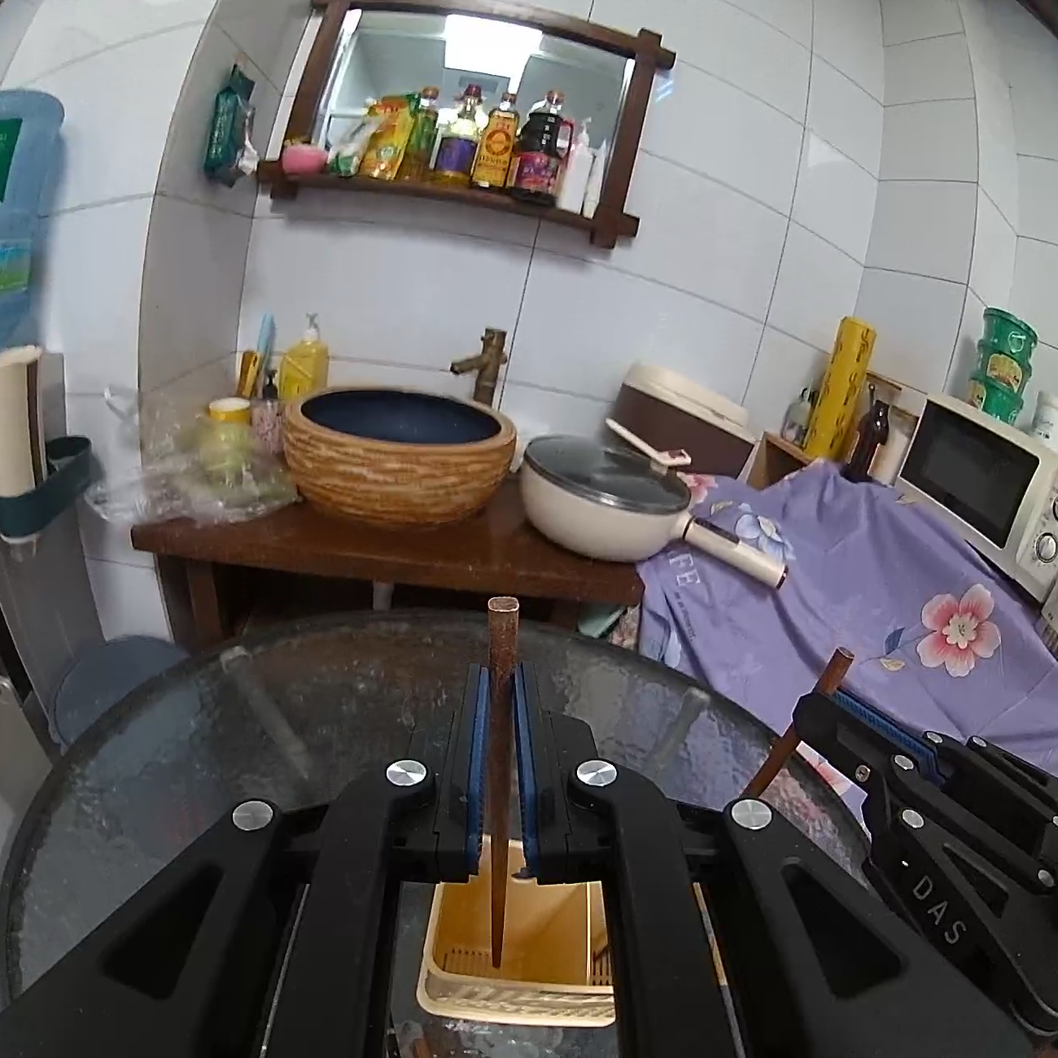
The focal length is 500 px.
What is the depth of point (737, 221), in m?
0.877
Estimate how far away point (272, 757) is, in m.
0.361
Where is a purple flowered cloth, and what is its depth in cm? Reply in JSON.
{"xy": [922, 659], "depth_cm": 59.0}
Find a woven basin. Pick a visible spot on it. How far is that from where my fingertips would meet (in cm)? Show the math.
Where the fingertips would meet: at (503, 678), depth ≈ 13.1 cm
Woven basin: at (380, 456), depth ≈ 62.9 cm
Forward = object depth − fingertip depth = 62.9 − 13.1 = 49.8 cm
Right of the fingertips ≈ -16.1 cm
Down from the fingertips ≈ -15.3 cm
Straight-line distance = √(forward² + right² + down²) = √(49.8² + (-16.1)² + (-15.3)²) = 54.5 cm
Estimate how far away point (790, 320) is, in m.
1.007
